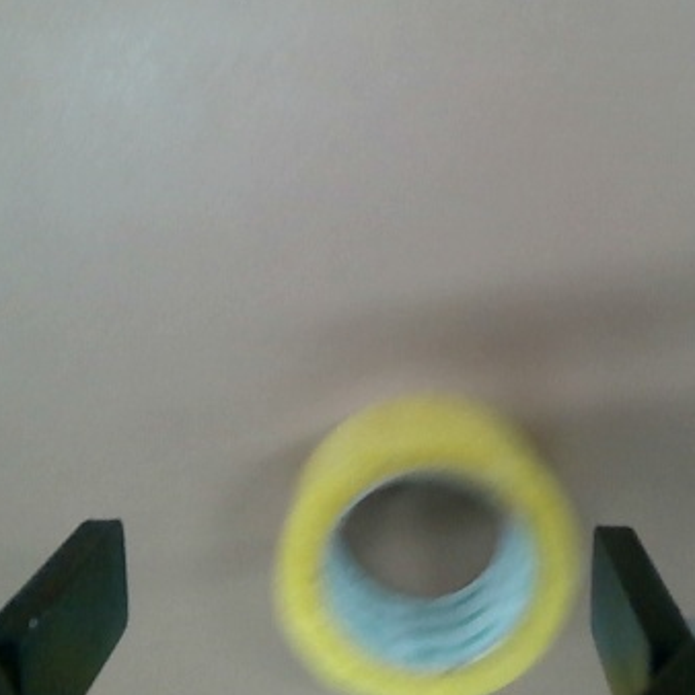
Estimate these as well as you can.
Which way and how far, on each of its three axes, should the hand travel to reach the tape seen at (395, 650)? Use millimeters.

right 2, down 109, forward 130

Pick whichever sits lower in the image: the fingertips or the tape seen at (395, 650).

the tape seen at (395, 650)

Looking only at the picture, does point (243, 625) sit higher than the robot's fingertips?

no

